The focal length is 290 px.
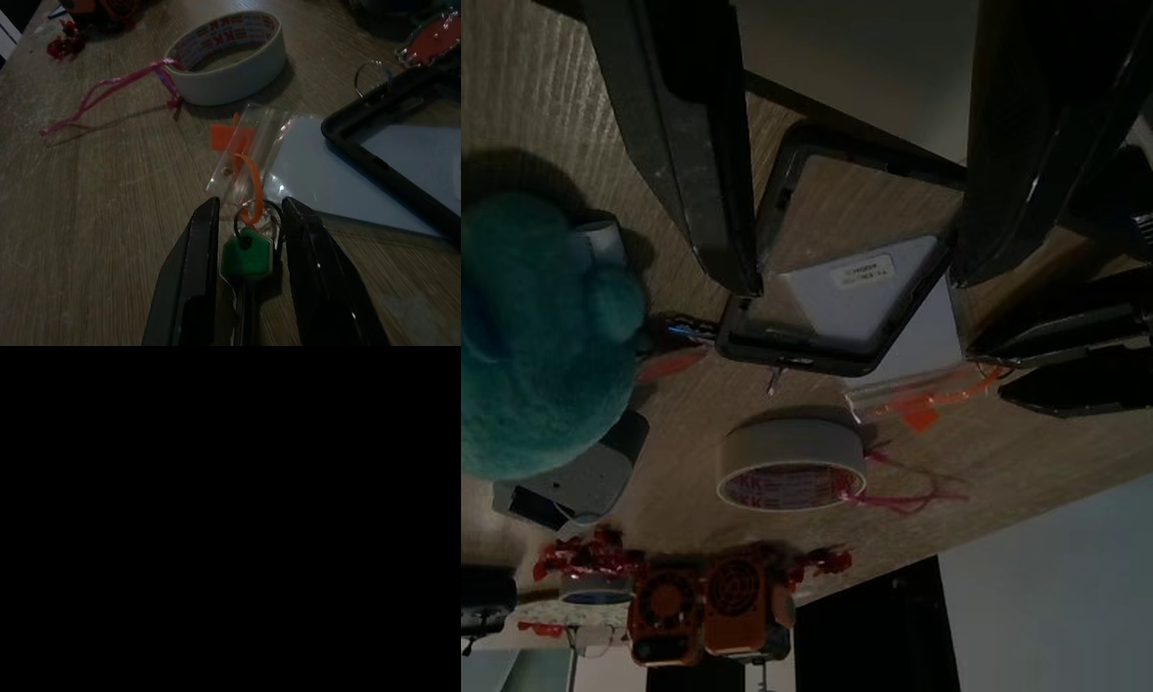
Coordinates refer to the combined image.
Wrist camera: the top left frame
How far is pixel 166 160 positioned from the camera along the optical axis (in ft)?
0.56

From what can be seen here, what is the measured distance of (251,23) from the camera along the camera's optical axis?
22.1 centimetres

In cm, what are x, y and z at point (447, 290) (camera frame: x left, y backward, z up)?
(-6.9, -9.2, -3.9)

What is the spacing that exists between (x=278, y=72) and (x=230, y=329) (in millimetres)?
158

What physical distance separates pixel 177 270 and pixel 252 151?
0.09 meters

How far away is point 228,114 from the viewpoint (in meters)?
0.18

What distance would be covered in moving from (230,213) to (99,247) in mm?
72

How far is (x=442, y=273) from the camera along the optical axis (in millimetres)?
95

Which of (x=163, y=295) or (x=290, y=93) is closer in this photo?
(x=163, y=295)

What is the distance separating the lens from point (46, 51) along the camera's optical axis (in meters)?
0.38

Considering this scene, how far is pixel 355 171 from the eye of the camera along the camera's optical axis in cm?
12.8

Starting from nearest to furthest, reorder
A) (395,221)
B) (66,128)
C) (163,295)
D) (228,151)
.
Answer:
(163,295) → (395,221) → (228,151) → (66,128)

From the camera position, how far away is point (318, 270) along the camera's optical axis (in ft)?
0.24

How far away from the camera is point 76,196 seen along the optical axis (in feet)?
0.58

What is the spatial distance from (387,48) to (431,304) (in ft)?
0.50

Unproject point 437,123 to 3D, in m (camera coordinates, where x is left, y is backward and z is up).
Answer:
(-0.094, -0.131, 0.022)

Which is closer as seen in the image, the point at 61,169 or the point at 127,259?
the point at 127,259
